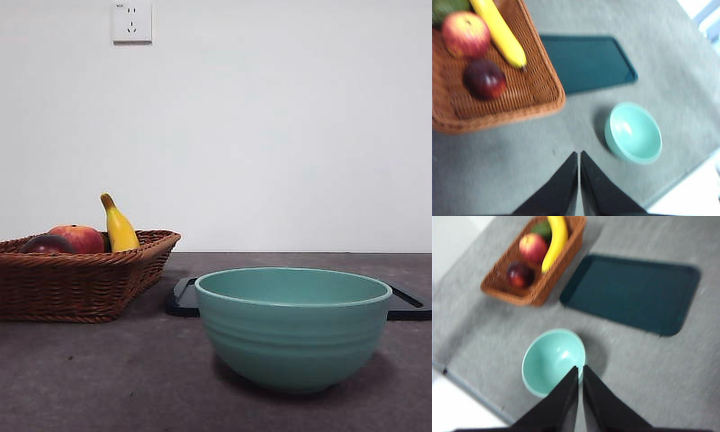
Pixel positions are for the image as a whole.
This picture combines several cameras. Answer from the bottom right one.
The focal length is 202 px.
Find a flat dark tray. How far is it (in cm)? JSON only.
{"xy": [632, 292], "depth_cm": 42.0}
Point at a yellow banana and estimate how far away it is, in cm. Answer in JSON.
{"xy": [554, 241], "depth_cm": 51.3}
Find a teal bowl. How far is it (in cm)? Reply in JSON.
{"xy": [552, 361], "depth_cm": 39.8}
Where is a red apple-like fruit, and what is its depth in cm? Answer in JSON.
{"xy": [533, 247], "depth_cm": 51.7}
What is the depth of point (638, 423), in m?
0.067
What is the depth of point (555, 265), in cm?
46.2
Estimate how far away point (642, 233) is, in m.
0.495
